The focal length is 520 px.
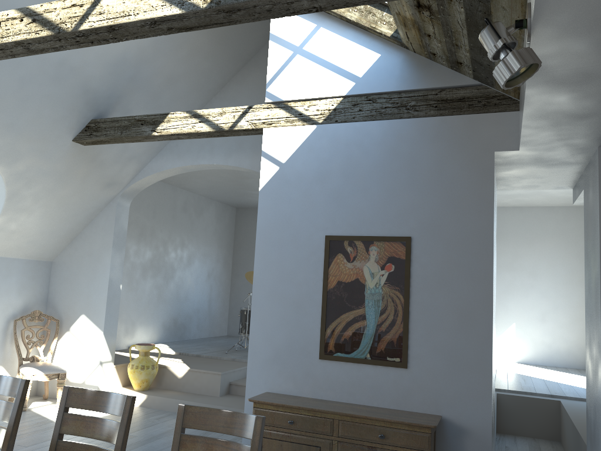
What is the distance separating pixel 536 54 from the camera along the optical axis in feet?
7.67

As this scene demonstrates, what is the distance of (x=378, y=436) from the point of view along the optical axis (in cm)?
379

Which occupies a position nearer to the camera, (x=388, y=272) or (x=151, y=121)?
(x=388, y=272)

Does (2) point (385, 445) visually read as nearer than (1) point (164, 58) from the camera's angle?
Yes

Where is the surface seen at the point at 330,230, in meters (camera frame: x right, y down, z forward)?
(0.26, 0.04, 4.50)

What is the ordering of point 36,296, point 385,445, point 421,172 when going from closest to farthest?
1. point 385,445
2. point 421,172
3. point 36,296

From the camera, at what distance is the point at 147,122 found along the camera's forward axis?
5.42 m

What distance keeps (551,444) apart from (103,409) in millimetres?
5381

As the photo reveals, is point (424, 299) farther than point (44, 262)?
No

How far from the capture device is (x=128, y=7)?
10.1 feet

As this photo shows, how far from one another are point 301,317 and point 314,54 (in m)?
2.40

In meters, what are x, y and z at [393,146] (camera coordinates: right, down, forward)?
(0.79, -0.67, 4.40)

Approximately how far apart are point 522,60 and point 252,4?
4.62 ft

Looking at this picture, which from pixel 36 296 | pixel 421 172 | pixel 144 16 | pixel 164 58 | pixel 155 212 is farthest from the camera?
pixel 155 212

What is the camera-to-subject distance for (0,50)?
11.6 feet

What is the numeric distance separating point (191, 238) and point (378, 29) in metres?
6.94

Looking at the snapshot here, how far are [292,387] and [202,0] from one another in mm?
3083

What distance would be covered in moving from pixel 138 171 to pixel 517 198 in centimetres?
647

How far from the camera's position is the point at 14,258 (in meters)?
6.71

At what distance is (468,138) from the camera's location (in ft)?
13.7

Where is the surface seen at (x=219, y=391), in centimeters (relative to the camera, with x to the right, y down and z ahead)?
(-107, 219, 686)

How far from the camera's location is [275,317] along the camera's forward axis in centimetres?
458

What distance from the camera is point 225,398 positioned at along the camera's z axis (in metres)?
6.78
